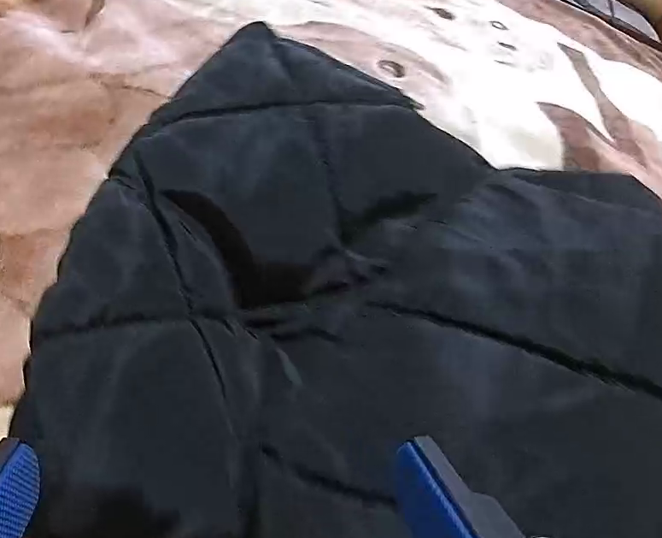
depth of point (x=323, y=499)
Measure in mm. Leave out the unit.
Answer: 181
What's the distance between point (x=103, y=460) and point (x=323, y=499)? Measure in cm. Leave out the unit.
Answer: 8.1
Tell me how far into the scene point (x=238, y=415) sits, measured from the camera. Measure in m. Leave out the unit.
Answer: 0.187
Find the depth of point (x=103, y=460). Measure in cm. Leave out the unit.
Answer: 15.9
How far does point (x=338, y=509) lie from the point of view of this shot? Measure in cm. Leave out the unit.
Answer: 18.0
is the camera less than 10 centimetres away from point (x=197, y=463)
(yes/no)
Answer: No
